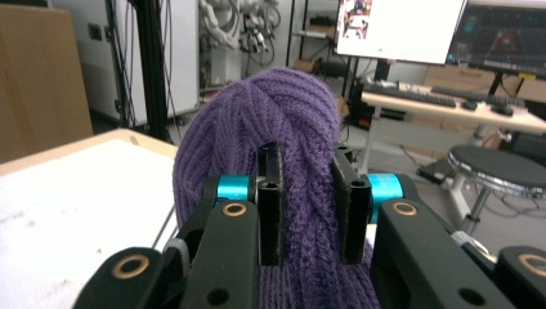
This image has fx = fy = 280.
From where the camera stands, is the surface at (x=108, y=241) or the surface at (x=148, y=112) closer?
The surface at (x=108, y=241)

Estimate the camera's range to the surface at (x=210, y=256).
Approximately 56 mm

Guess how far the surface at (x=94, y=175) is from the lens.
Approximately 537 mm

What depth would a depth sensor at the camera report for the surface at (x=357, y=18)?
Approximately 1569 mm

